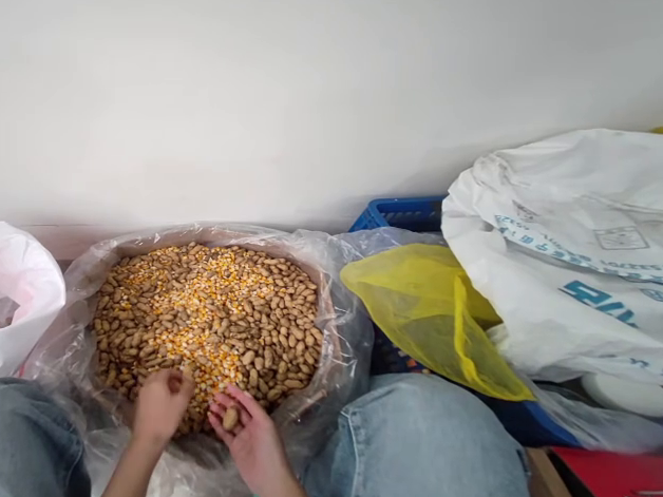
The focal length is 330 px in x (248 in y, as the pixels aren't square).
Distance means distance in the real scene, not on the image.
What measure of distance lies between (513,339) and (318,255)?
272 mm

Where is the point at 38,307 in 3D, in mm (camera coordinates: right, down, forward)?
(-448, 143, 440)

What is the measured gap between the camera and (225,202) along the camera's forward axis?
66.6 cm

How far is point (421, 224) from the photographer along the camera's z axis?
873mm

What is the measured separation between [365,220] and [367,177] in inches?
4.54

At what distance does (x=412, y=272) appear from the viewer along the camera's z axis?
1.971 ft

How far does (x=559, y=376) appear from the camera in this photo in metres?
0.670

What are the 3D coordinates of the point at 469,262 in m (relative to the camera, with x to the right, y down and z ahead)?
(0.167, 0.015, 0.570)

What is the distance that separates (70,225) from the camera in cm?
59.8

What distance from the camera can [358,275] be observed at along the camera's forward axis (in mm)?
629

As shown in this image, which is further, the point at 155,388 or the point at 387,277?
the point at 387,277

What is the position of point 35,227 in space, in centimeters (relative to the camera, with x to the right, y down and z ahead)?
(-62.1, -3.8, 56.5)

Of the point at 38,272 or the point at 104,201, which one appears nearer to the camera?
the point at 38,272

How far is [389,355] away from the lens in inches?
31.05

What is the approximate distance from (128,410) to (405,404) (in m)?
0.357

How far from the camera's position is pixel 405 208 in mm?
776

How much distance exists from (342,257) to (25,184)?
24.54 inches

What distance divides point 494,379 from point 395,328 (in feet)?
0.351

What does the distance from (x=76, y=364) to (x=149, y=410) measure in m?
0.155

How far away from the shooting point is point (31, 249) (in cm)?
44.8
